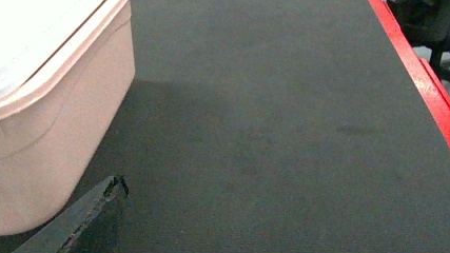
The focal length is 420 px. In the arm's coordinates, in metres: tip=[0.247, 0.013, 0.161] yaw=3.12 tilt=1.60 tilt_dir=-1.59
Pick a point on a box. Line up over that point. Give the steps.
Box: pixel (7, 136)
Where the gripper would land: below the picture
Gap right in the picture ≈ -0.178 m
Gap up in the picture ≈ 0.154 m
Picture right, in the arm's axes = (cos(yaw), sin(yaw)) = (cos(3.12), sin(3.12)) = (-1.000, 0.022)
Picture up, in the arm's axes = (-sin(yaw), cos(yaw)) = (-0.022, -1.000)
Move = gap right × picture right + gap up × picture up = -0.178 × (-1.000, 0.022) + 0.154 × (-0.022, -1.000) = (0.175, -0.158) m
Target = tip + move = (0.247, 0.013) + (0.175, -0.158) = (0.422, -0.145) m
Length of the move = √(0.175² + (-0.158)²) = 0.236 m
Lined up to begin with (within 0.02 m)? 0.236 ≥ 0.02, so no
